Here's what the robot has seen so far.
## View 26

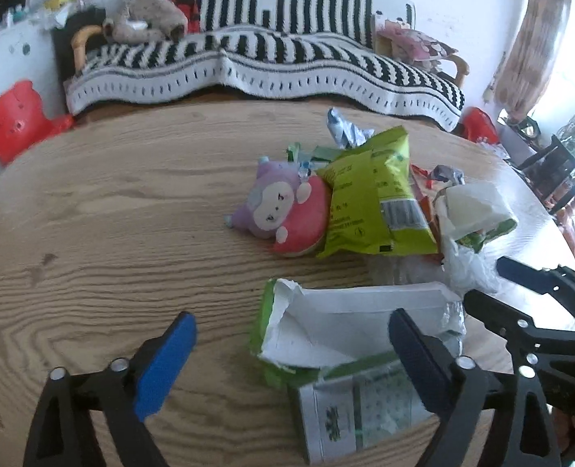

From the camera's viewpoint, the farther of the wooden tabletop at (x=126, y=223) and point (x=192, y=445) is the wooden tabletop at (x=126, y=223).
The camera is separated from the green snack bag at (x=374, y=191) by 5.6 inches.
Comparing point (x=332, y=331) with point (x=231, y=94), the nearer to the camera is point (x=332, y=331).
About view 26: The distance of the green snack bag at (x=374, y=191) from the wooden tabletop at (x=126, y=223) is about 7.9 inches.
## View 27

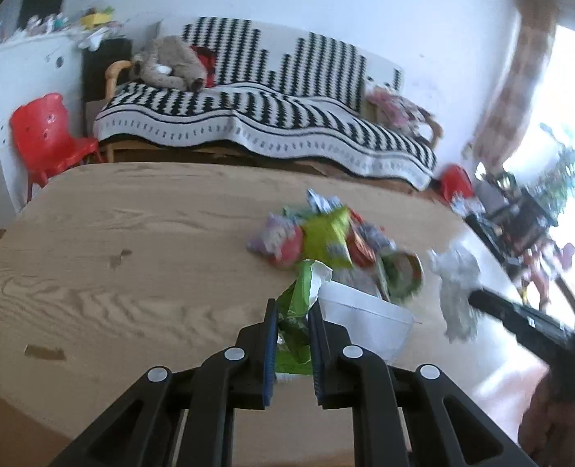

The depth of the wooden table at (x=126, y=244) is 12.3 inches.
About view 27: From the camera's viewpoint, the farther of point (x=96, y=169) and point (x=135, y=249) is point (x=96, y=169).
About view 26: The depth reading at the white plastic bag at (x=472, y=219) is 5.3 inches.
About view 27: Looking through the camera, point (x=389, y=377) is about 2.4 inches away.
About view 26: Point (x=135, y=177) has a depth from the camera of 8.9 inches.
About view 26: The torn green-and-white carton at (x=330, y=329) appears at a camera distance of 4.8 inches.
